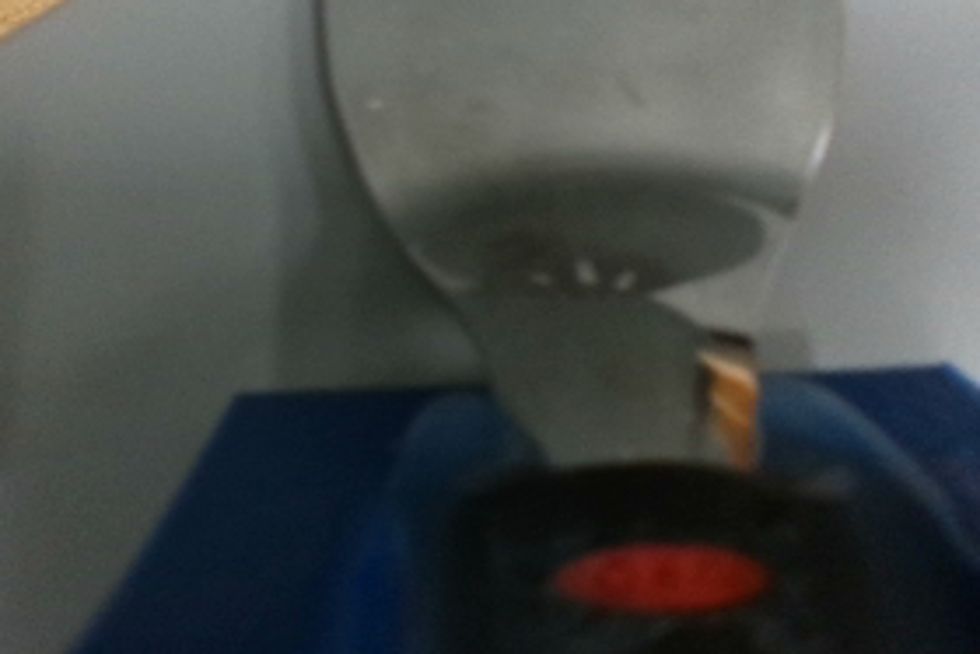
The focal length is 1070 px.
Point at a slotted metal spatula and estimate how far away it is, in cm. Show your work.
Pixel: (586, 8)
Edges: (351, 139), (824, 139)
Apparent size = 824 - 351 = 473 px
Real size ≈ 3.7 cm
Depth = focal length × real size / apparent size = 1070 × 3.7 / 473 = 8.4 cm
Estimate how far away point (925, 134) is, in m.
0.09
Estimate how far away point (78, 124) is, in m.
0.09
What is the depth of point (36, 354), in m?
0.09
